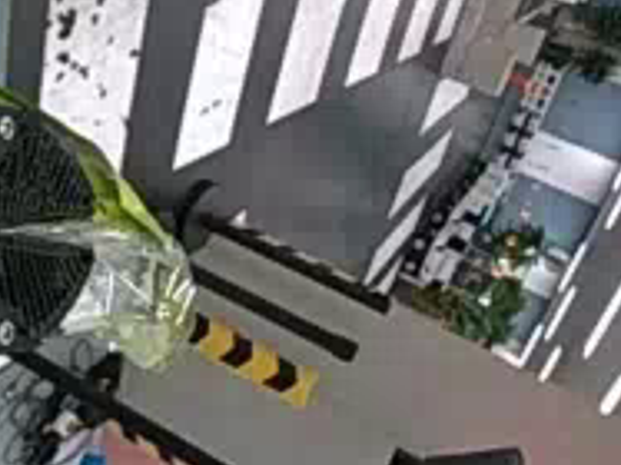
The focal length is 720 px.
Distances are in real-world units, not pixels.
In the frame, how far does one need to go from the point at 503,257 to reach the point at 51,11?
32.343 feet

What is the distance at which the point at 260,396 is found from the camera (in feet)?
8.80

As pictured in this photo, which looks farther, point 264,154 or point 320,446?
point 264,154

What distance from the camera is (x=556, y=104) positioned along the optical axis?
560.07 inches

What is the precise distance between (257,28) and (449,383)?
1578 mm

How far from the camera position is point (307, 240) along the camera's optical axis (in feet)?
15.95

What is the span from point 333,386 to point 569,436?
942mm

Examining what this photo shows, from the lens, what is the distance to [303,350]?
2.78 m

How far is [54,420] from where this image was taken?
2589mm

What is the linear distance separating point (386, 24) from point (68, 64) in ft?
9.09

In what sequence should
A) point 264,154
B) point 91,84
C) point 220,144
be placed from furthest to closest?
point 264,154
point 220,144
point 91,84

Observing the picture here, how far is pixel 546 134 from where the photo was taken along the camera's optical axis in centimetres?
1447.4

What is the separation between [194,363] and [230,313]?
0.767ft

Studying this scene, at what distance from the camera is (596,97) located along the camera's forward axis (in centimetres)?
1389.2

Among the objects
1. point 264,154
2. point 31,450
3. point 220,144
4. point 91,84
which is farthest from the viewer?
point 264,154

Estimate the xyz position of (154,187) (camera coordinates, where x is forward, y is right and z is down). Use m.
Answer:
(2.588, -0.558, -0.161)

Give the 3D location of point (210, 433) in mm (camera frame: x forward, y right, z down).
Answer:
(2817, -388, 785)

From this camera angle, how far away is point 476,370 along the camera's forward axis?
2980 millimetres

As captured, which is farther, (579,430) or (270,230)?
(270,230)

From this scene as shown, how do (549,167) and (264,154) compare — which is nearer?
(264,154)

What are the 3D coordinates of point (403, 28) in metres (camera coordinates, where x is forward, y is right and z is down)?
(4.676, 0.605, -1.332)

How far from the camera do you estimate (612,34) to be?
13.23 metres

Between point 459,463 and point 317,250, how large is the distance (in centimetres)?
346.5
